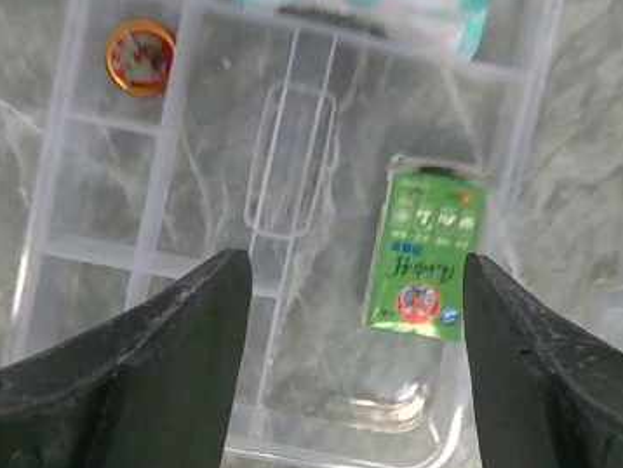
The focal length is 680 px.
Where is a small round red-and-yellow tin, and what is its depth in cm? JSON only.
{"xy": [143, 46], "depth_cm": 23.2}
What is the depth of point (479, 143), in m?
0.256
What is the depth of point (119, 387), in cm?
7.8
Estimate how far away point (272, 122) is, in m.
0.247
